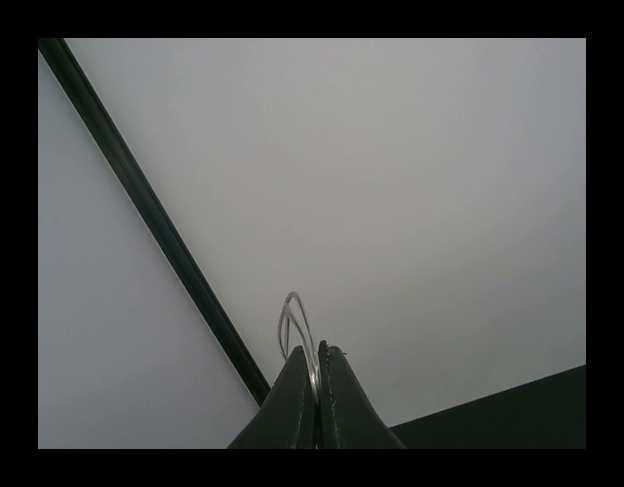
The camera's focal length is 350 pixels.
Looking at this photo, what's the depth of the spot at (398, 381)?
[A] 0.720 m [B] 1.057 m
[A] 0.720 m
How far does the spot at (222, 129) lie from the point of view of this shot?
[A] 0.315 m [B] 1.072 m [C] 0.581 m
[C] 0.581 m
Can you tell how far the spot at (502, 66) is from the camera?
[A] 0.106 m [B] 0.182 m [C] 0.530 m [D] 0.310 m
[C] 0.530 m
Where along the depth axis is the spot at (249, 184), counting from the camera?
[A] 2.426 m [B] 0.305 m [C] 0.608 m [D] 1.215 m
[C] 0.608 m
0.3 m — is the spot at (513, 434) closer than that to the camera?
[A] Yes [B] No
[B] No
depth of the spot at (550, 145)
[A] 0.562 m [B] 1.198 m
[A] 0.562 m
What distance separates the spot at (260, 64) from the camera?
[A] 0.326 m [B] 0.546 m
[B] 0.546 m
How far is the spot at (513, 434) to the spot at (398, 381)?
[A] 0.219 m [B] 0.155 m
[A] 0.219 m
